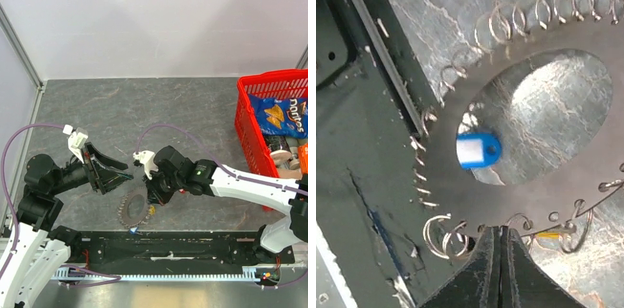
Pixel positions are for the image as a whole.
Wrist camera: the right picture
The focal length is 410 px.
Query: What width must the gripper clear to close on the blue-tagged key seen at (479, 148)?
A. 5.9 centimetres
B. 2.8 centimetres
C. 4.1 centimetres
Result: B. 2.8 centimetres
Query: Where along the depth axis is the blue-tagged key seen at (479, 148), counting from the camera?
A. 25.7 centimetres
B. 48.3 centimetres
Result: A. 25.7 centimetres
